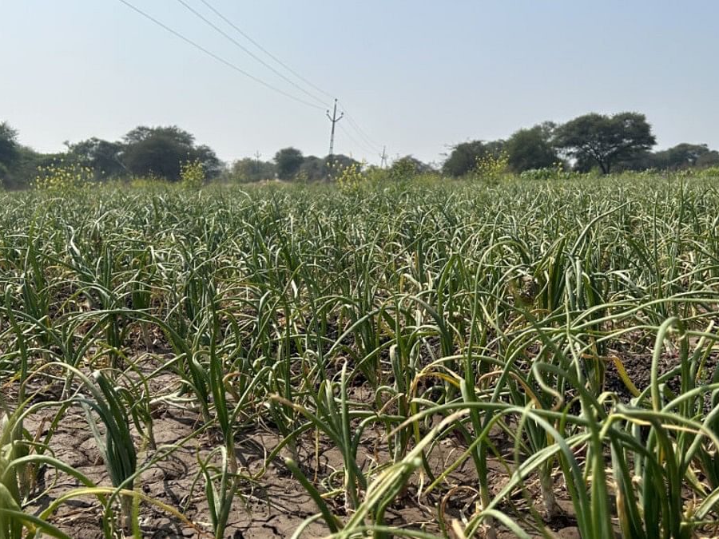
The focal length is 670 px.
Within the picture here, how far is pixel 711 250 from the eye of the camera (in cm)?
243

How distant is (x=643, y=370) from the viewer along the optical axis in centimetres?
193

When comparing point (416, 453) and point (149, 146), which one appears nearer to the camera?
point (416, 453)

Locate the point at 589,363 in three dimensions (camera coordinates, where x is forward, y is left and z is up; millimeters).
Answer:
(1654, -576, -236)

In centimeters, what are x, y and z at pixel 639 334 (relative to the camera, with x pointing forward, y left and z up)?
(207, -88, -21)

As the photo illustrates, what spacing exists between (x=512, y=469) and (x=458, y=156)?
52059 mm

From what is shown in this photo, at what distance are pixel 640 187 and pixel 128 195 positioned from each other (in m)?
5.76

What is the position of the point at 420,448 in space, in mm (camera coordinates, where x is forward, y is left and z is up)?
(810, -74, -217)

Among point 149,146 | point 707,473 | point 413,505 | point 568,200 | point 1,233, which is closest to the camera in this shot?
point 707,473

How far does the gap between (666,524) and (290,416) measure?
0.94 meters

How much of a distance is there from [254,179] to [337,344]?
87.4 feet

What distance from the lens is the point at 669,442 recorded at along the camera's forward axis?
0.85 metres

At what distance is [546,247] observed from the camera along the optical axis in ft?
8.05

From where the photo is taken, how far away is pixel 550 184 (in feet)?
29.8

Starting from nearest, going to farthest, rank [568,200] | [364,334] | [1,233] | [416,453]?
[416,453] < [364,334] < [1,233] < [568,200]

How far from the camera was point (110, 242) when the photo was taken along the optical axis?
280cm

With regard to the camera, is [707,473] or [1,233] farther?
[1,233]

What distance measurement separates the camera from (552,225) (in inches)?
129

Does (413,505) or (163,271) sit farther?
(163,271)

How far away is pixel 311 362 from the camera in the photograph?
2018 millimetres

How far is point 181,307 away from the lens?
2424mm

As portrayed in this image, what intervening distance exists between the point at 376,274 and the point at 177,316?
0.92 meters

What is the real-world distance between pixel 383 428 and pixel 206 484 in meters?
0.63
